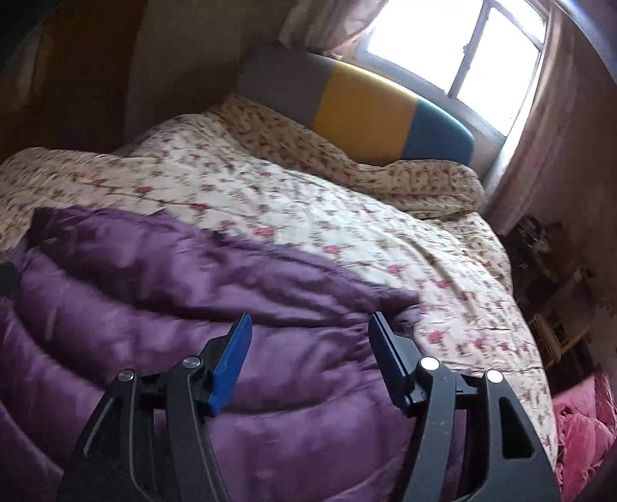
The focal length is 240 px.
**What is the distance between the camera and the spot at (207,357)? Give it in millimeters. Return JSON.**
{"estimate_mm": 76}

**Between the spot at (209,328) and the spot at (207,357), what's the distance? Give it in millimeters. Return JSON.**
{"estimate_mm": 72}

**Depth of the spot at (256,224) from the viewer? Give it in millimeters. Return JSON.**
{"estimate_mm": 316}

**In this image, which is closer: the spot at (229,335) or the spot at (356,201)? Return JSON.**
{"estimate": "spot at (229,335)"}

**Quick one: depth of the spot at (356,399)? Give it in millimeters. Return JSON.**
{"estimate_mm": 129}

